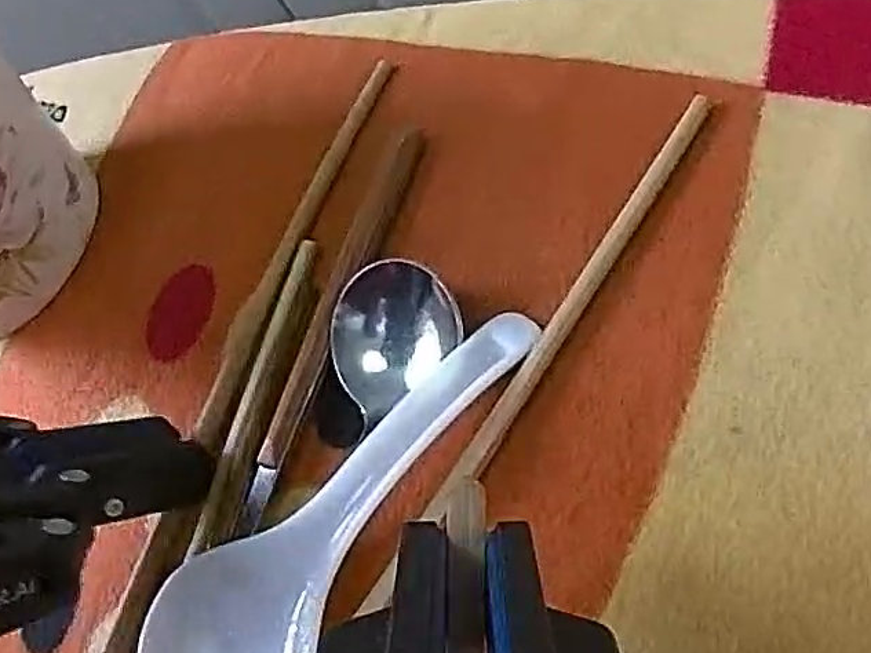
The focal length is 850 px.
[request] With a gradient filter shading the upper part of the frame, which of the metal spoon at 394,323 or the white spoon at 226,646 receives heavier shading?
Options: the metal spoon | the white spoon
[reply] the metal spoon
[request] With the gripper at the image centre, which of its sides is more likely to bump the white spoon at 226,646, right or left?
Options: left | right
[reply] left
